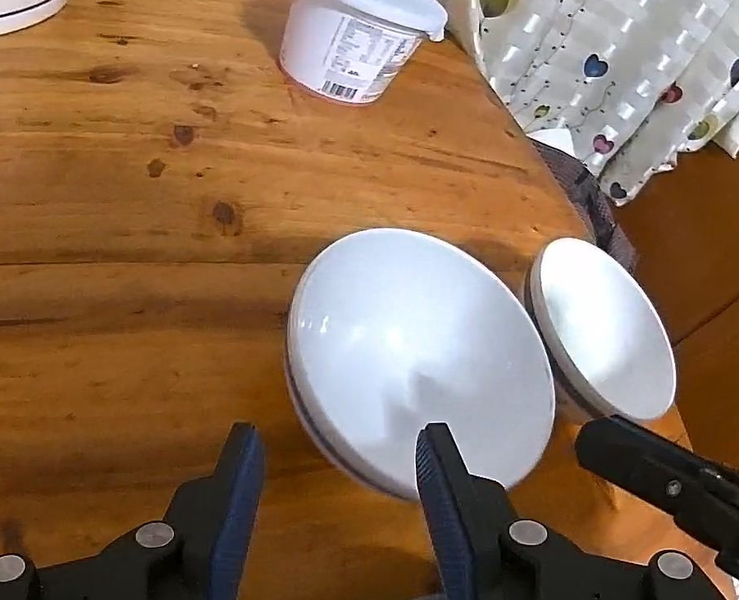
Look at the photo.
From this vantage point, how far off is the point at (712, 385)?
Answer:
About 0.841 metres
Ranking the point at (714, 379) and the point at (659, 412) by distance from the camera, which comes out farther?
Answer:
The point at (714, 379)
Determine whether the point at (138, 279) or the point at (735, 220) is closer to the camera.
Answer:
The point at (138, 279)
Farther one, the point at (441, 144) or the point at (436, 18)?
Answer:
The point at (441, 144)
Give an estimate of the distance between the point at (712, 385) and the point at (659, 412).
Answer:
About 0.826 metres
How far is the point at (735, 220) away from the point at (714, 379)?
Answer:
About 0.316 metres
